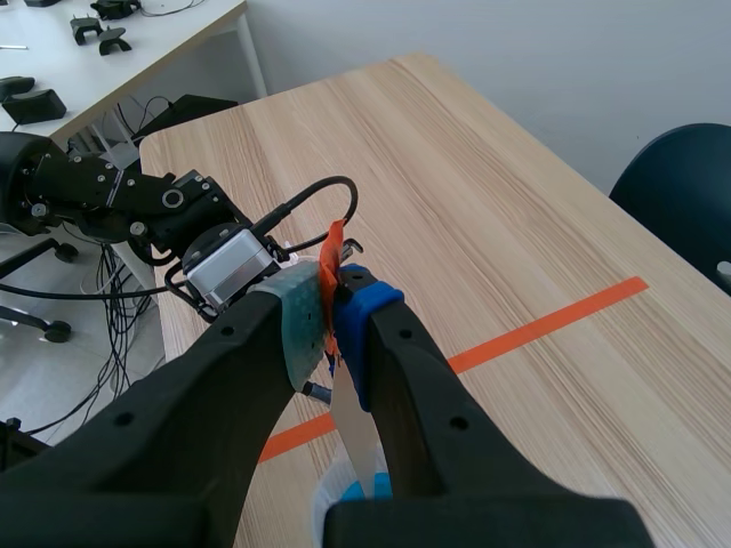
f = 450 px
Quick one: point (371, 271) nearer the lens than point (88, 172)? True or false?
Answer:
False.
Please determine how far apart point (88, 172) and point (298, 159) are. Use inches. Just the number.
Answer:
16.5
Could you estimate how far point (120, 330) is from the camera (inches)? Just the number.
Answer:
56.1
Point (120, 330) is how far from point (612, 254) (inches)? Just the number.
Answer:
56.3
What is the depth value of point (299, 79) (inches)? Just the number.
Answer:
52.2
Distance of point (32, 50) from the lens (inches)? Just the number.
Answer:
45.6
